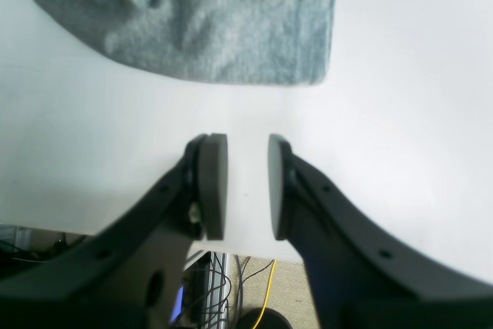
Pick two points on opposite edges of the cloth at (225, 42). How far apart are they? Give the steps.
True span: about 16.7 cm
Opposite edges: (84, 42), (330, 42)
Apparent span = 330 - 84 = 246 px
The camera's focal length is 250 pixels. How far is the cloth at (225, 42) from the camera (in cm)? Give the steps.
Distance = focal length * true span / apparent span = 250 * 16.7 / 246 = 17.0 cm
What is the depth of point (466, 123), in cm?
14.5
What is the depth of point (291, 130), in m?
0.154
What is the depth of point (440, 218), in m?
0.141
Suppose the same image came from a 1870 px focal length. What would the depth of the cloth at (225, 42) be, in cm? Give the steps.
Distance = focal length * true span / apparent span = 1870 * 16.7 / 246 = 126.9 cm
